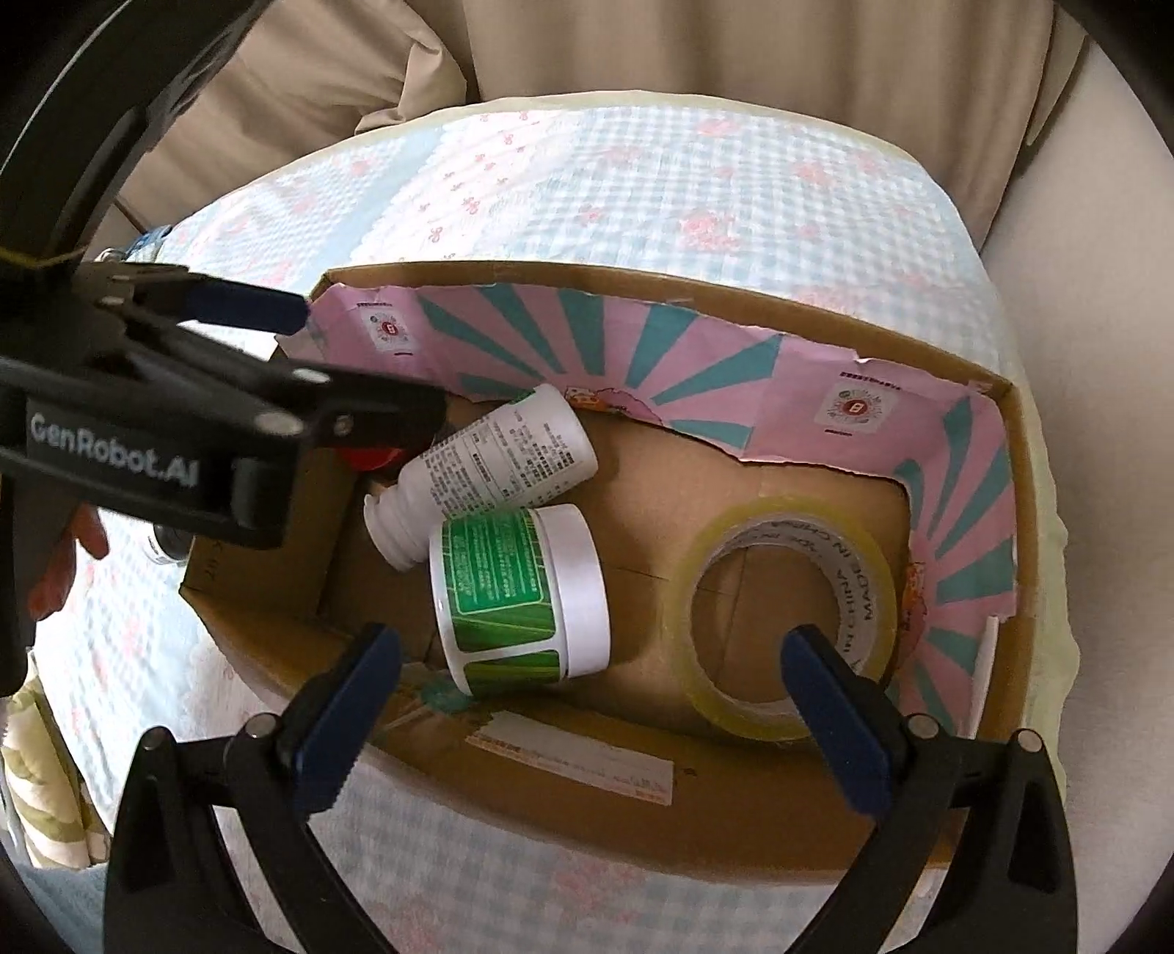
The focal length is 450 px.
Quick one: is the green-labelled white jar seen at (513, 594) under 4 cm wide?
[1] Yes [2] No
[2] No
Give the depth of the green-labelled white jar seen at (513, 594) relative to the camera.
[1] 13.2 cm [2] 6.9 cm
[1] 13.2 cm
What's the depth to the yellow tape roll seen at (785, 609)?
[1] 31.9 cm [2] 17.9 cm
[2] 17.9 cm
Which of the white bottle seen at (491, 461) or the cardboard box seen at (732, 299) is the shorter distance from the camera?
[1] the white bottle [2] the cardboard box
[2] the cardboard box
